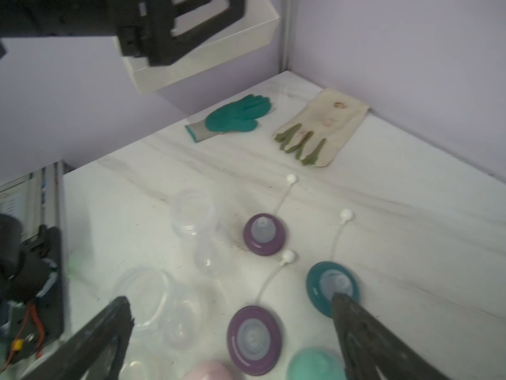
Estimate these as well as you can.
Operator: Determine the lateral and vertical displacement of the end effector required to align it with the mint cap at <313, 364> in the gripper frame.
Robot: 9.1 cm to the right / 17.6 cm down
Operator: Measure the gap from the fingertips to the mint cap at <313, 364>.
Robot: 20.8 cm
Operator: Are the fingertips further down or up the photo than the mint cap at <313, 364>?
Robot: up
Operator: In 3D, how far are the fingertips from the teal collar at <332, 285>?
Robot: 23.9 cm
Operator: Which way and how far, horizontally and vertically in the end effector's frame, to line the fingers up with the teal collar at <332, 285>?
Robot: 13.5 cm to the right / 14.6 cm down
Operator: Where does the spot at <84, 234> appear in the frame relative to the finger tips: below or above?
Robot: above
